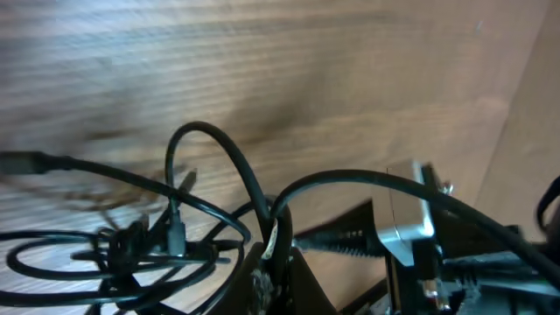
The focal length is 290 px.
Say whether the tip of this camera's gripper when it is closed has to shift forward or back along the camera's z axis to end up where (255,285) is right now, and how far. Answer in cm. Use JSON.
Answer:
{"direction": "back", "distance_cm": 3.0}

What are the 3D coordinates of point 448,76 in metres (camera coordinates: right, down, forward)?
(0.274, -0.134, 0.462)

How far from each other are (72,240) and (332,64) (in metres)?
0.271

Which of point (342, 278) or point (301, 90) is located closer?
point (301, 90)

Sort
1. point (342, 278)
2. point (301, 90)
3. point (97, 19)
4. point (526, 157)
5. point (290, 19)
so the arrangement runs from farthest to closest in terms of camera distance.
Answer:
point (526, 157) > point (342, 278) > point (301, 90) > point (290, 19) > point (97, 19)

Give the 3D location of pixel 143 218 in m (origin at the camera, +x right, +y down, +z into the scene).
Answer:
(-0.110, 0.048, 0.226)

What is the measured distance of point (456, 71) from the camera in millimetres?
473

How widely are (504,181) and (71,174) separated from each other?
956 millimetres

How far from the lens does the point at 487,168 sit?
0.794 metres

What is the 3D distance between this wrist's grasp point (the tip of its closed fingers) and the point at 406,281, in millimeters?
102

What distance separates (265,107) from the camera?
0.261m

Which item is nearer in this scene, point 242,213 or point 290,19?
point 290,19

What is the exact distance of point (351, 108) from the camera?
0.338 metres

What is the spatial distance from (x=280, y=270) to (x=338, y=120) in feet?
0.881

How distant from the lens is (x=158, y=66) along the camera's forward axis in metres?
0.195

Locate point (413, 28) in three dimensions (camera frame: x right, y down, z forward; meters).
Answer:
(0.168, -0.165, 0.358)

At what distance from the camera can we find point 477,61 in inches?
20.10

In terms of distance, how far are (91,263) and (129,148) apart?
94mm

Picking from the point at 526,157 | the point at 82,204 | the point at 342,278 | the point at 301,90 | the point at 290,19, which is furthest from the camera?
the point at 526,157

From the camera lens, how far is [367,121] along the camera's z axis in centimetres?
36.7

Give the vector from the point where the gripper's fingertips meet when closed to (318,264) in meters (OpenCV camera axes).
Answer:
(0.056, 0.122, 0.320)

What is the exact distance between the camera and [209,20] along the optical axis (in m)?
0.205

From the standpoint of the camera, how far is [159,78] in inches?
7.79

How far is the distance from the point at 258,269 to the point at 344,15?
0.911 feet

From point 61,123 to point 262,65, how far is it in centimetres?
15.1

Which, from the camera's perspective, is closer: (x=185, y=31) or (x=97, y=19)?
(x=97, y=19)

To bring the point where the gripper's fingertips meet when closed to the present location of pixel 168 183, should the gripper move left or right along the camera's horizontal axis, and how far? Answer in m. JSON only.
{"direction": "left", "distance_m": 0.088}
